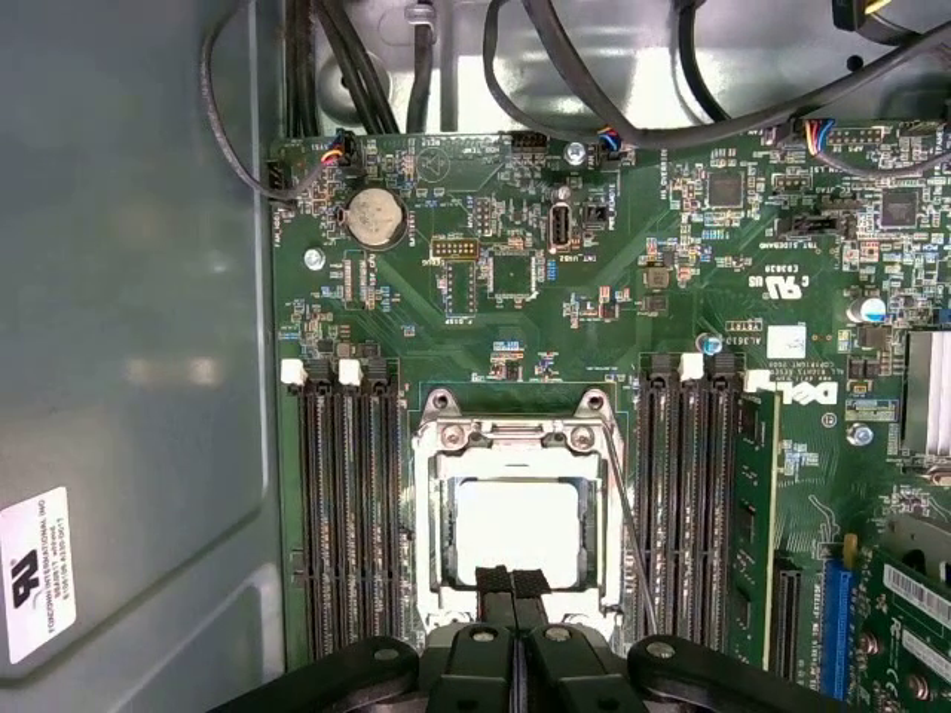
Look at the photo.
<question>Hey, how wide's the coin battery in cm? Answer in JSON.</question>
<answer>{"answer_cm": 2.0}</answer>
<question>Tell me how far into the scene the cpu cover sits, measured from the camera. Report lengths in cm. Answer in JSON.</question>
<answer>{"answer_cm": 21.0}</answer>
<question>Could you estimate how far the coin battery is from the camera in cm? Answer in JSON.</question>
<answer>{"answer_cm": 20.7}</answer>
